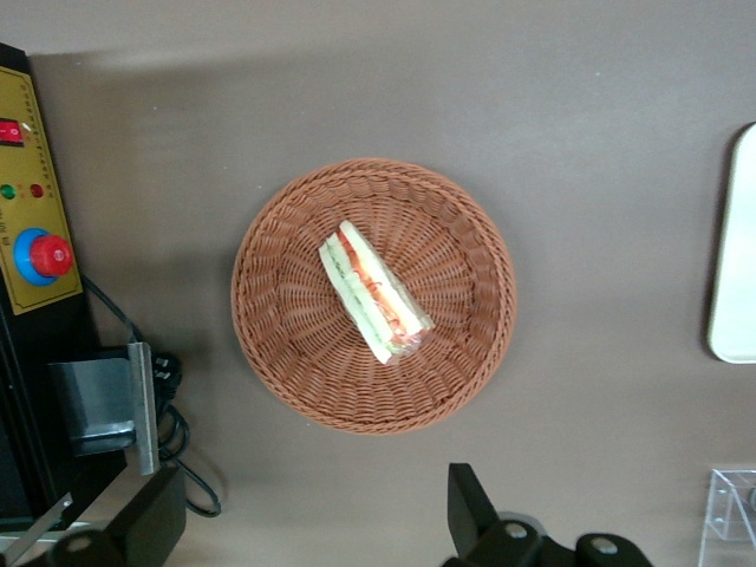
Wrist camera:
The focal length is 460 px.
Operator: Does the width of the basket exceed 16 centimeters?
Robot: yes
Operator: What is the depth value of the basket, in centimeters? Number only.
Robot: 50.2
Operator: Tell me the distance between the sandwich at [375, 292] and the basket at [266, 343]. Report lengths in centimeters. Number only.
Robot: 15.4
